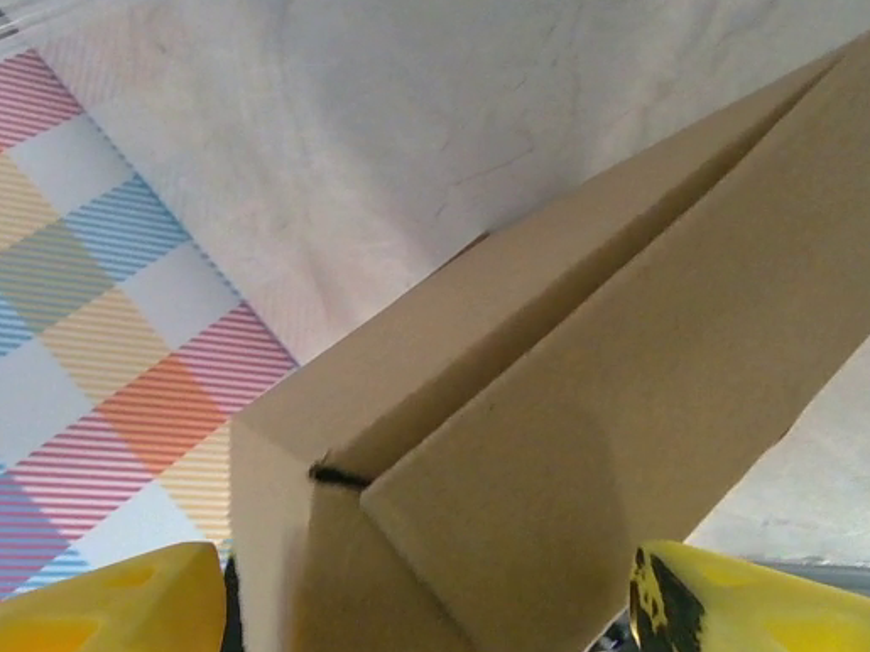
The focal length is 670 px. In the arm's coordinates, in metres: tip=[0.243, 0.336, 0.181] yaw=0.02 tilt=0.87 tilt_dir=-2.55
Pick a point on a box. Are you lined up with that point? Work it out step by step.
Box: at (450, 483)
Spot straight below the gripper: (425, 575)
Error right in the picture ~ -0.004 m
Error up in the picture ~ 0.011 m
Picture right, in the arm's axes = (cos(yaw), sin(yaw)) = (cos(0.02), sin(0.02)) = (1.000, 0.020)
Picture up, in the arm's axes = (-sin(yaw), cos(yaw)) = (-0.020, 1.000)
Move = error right * picture right + error up * picture up = -0.004 * (1.000, 0.020) + 0.011 * (-0.020, 1.000) = (-0.004, 0.011) m
New position = tip + move = (0.243, 0.336) + (-0.004, 0.011) = (0.239, 0.347) m
Length of the move = sqrt((-0.004)**2 + 0.011**2) = 0.012 m
Lined up (within 0.02 m)? 0.012 < 0.02, so yes
